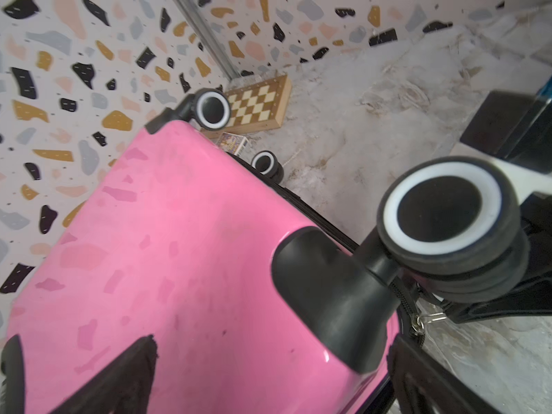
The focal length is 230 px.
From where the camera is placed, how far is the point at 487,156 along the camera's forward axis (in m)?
0.114

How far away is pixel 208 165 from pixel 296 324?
141 millimetres

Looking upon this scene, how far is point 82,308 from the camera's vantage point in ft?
0.755

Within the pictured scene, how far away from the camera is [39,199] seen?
0.425 m

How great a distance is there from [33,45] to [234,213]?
52.9 cm

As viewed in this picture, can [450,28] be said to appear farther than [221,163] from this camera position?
Yes

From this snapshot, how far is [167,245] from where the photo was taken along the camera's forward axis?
0.202 meters

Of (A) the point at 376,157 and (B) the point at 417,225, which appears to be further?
(A) the point at 376,157

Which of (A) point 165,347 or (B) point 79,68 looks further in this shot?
(B) point 79,68

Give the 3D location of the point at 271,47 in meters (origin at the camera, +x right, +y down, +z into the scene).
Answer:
(-0.013, -0.395, 0.626)

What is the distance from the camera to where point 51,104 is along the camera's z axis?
0.429 meters

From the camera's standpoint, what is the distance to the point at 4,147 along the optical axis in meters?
0.386

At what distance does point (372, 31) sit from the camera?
52.0 centimetres

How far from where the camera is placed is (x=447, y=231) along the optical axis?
10.9 cm

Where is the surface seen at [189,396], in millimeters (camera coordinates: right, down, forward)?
(-59, 120, 152)

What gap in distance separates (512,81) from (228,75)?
672 mm

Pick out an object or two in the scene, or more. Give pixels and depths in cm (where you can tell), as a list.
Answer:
- small printed box (232,142): 56.3 cm
- black corner guard (325,297)

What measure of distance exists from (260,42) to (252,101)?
0.578ft
